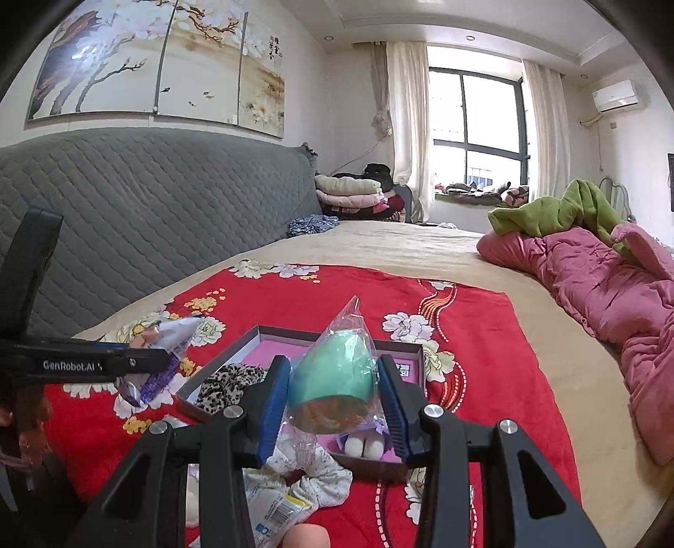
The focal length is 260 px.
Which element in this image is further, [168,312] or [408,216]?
[408,216]

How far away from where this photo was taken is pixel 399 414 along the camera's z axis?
7.6cm

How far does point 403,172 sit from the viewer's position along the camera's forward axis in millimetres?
2414

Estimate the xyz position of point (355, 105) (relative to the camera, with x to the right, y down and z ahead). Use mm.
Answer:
(236, -2155, 2364)

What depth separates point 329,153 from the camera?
8.364ft

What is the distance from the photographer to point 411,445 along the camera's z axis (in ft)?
0.208

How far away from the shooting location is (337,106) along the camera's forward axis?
241.9cm

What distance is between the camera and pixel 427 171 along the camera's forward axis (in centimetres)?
230.8

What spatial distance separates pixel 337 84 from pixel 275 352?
317.0cm

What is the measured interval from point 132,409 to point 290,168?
157.7 centimetres

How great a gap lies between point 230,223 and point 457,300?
0.917 meters

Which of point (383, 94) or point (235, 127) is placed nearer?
point (235, 127)

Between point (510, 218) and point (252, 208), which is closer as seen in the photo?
point (510, 218)

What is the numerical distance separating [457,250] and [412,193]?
161.3 cm

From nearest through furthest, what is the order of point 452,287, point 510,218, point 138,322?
point 138,322, point 452,287, point 510,218

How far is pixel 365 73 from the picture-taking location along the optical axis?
216.3 centimetres

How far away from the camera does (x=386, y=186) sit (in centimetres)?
232.9

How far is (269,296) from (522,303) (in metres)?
0.682

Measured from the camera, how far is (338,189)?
1858 millimetres

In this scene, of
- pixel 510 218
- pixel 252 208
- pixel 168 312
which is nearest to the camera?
pixel 168 312

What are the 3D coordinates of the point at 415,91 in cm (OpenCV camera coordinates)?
(84.7, -214.1, 199.5)

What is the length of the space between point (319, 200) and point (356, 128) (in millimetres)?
1316

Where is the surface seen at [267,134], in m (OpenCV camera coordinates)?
(-0.474, -1.132, 1.526)
